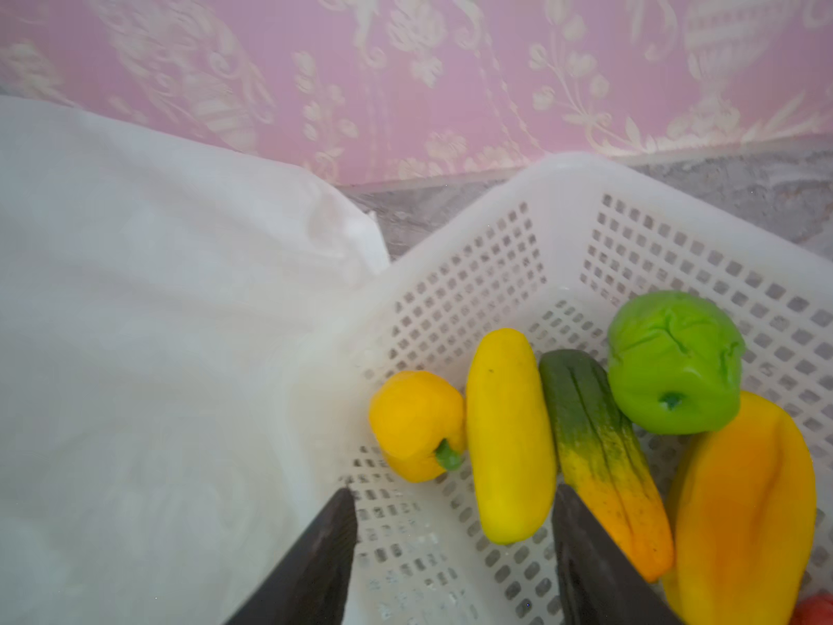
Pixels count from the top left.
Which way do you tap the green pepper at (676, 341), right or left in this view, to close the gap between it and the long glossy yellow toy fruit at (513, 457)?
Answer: left
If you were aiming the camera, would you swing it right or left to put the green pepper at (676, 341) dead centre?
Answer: right
